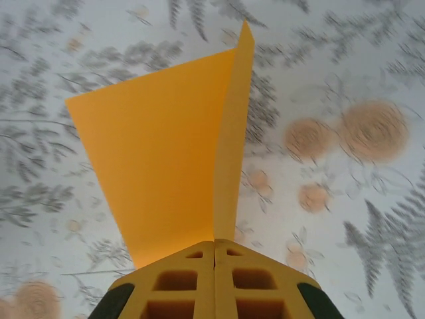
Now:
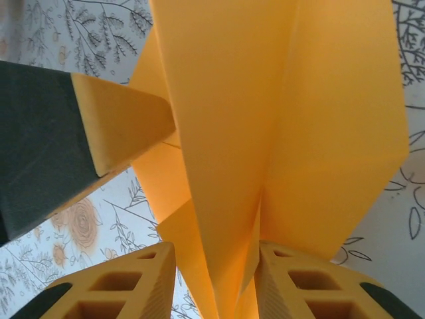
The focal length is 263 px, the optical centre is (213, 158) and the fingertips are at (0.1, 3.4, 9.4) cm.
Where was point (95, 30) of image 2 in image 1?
[28, 140]
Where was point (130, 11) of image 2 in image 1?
[63, 125]
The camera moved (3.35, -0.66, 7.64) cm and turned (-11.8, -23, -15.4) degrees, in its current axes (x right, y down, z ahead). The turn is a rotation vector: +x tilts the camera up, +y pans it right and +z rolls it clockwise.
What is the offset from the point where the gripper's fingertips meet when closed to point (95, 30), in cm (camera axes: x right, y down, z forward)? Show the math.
In image 1: (28, 140)
Lens distortion: small
Corrected for the turn = (28, 140) rotated by (11.8, 23, 15.4) degrees = (167, 61)
Shift in x = 167 - 95 = 72 px
Pixels from centre = 167 - 213 = -46 px
Depth = (focal length × move right - pixels from centre × move ahead) / shift = (263 × 3.35 - (-46) × 7.64) / 72 = (881.05 - (-351.44)) / 72 = 1232.49 / 72 = 17.1 cm
Right of the camera ≈ -7.7 cm
Down from the camera ≈ -8.5 cm
Offset = (right, down, depth) - fingertips = (-7.7, -8.5, 17.1) - (0.1, 3.4, 9.4) = (-7.8, -11.9, 7.7) cm
If I closed now, would that point be between the fingertips? no
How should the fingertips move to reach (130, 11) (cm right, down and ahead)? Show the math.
In image 1: (63, 125)
Lens distortion: small
Corrected for the turn = (63, 125) rotated by (11.8, 23, 15.4) degrees = (196, 52)
Shift in x = 196 - 130 = 66 px
Pixels from centre = 196 - 213 = -17 px
Depth = (focal length × move right - pixels from centre × move ahead) / shift = (263 × 3.35 - (-17) × 7.64) / 66 = (881.05 - (-129.88)) / 66 = 1010.93 / 66 = 15.3 cm
Right of the camera ≈ -4.9 cm
Down from the camera ≈ -8.7 cm
Offset = (right, down, depth) - fingertips = (-4.9, -8.7, 15.3) - (0.1, 3.4, 9.4) = (-5.0, -12.1, 5.9) cm
If I closed now, would that point be between the fingertips? no
